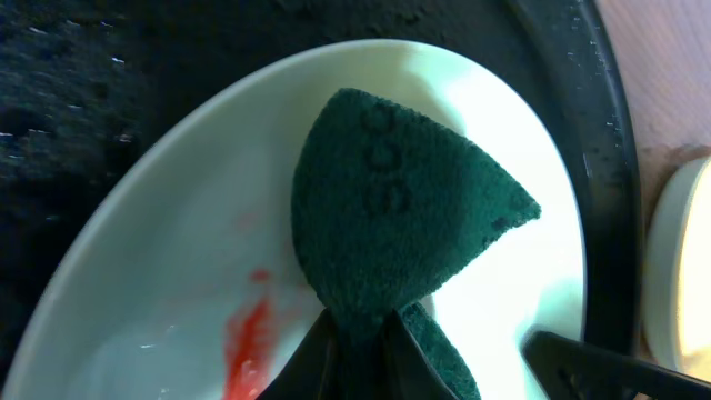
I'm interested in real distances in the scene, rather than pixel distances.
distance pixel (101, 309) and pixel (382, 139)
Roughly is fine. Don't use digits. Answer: Seventy-four millimetres.
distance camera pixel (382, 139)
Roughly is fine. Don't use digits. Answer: Eighty-eight millimetres.
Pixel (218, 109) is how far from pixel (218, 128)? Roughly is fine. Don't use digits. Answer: Five millimetres.
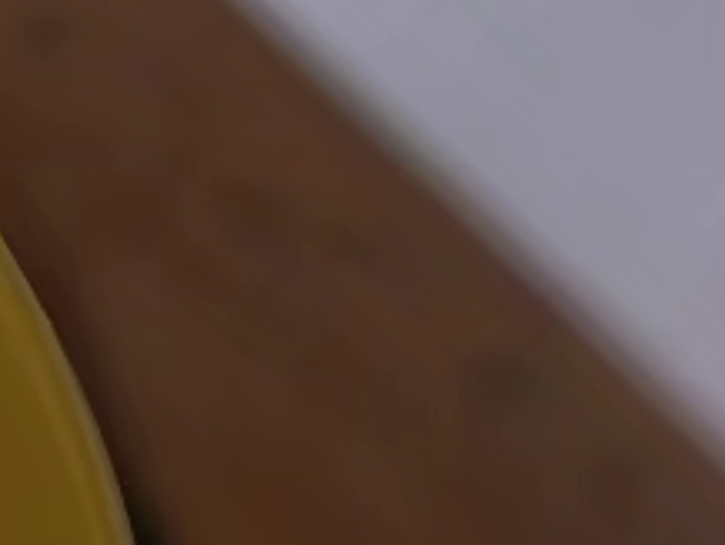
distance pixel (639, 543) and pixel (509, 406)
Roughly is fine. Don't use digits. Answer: Ninety-nine millimetres.
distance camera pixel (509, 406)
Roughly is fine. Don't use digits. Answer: Five hundred ten millimetres.
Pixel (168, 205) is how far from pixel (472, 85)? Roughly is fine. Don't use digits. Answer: One hundred fifty-seven millimetres.
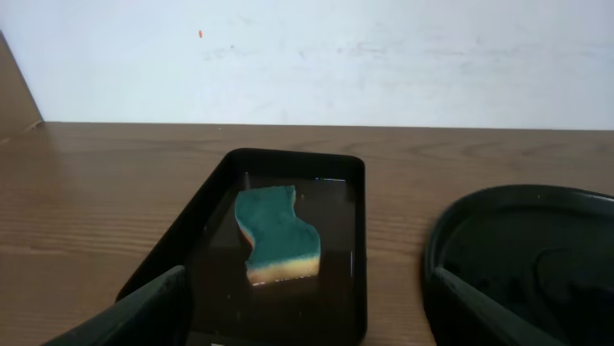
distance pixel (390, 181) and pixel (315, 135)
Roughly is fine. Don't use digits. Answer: One hundred seventy-nine millimetres.
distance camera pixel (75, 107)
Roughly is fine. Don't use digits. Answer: Five hundred ninety-eight millimetres.
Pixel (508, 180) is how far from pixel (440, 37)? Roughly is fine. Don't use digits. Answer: Two hundred sixty millimetres.
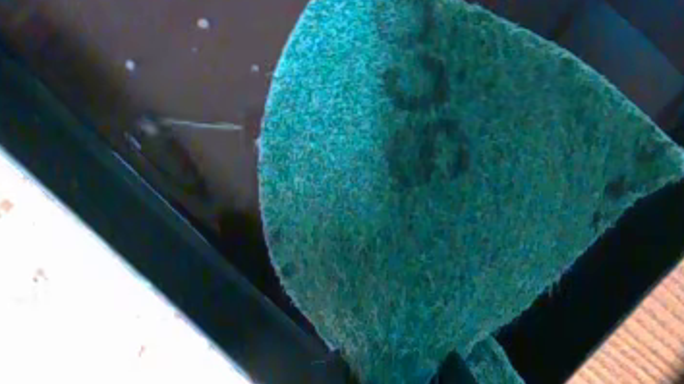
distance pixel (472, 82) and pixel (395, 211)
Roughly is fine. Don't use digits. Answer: Twenty-two millimetres.
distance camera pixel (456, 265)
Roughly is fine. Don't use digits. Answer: Eighty-four millimetres.
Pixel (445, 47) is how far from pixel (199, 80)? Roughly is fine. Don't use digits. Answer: Ninety-seven millimetres.
